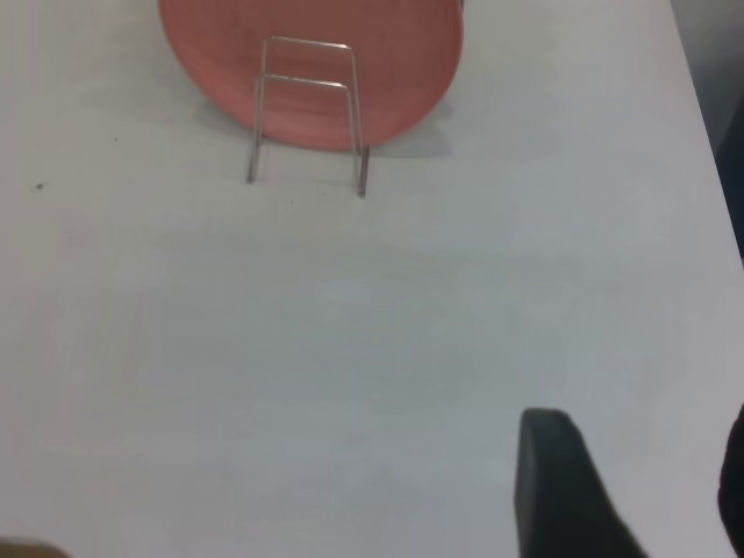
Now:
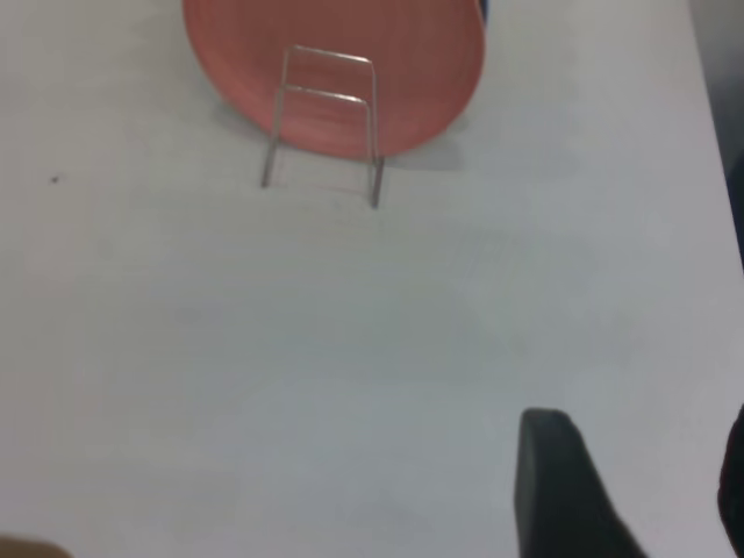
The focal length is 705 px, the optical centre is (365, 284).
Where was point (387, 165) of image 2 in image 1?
[372, 155]
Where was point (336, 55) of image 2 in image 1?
[316, 43]
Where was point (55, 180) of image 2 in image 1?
[39, 187]
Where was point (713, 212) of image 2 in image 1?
[701, 186]
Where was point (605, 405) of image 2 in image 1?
[603, 381]
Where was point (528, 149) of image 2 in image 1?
[513, 133]
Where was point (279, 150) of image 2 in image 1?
[263, 147]
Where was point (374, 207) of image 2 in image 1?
[361, 198]
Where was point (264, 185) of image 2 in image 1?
[249, 182]
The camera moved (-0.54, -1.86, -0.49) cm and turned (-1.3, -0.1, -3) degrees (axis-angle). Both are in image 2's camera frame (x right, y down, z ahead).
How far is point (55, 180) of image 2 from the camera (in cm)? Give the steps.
In image 1: (39, 187)
Lens distortion: small
With the camera's turn undone = (39, 187) rotated by (1.3, 0.1, 3) degrees = (45, 154)
Shift in y = 154 - 180 = -26 px
Pixels from centre = 154 - 284 = -130 px
Depth = (focal length * move down - pixels from centre * move ahead) / shift = (705 * (-1.86) - (-130) * (-0.49)) / (-26) = (-1311.3 - 63.7) / (-26) = -1375 / (-26) = 52.9 cm
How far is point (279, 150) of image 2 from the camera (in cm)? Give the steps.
In image 1: (263, 147)
Lens distortion: small
With the camera's turn undone = (263, 147) rotated by (1.3, 0.1, 3) degrees = (272, 125)
Shift in y = 125 - 150 = -25 px
Pixels from centre = 125 - 284 = -159 px
Depth = (focal length * move down - pixels from centre * move ahead) / shift = (705 * (-1.86) - (-159) * (-0.49)) / (-25) = (-1311.3 - 77.91) / (-25) = -1389.21 / (-25) = 55.6 cm
